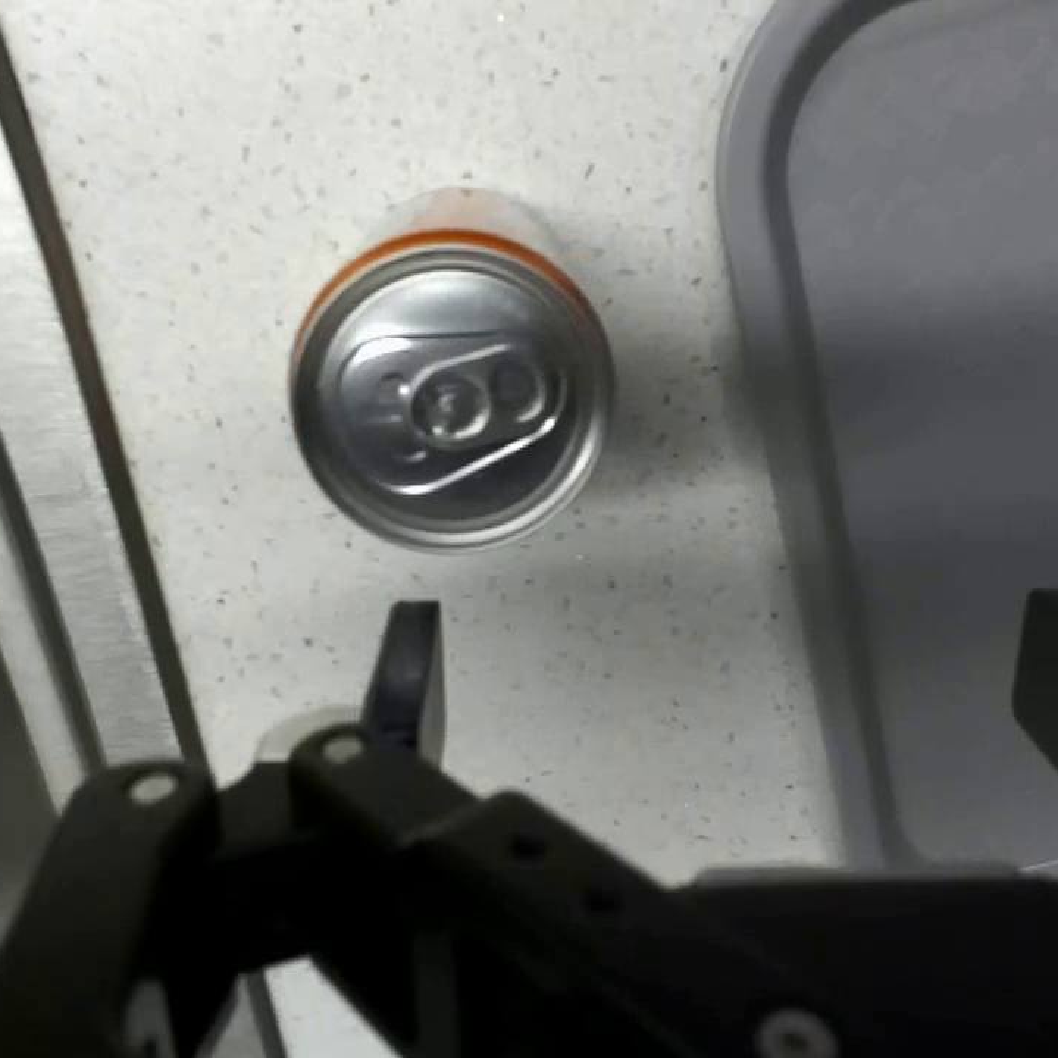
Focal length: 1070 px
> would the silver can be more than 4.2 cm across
yes
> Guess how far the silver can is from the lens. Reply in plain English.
The camera is 18 cm from the silver can.
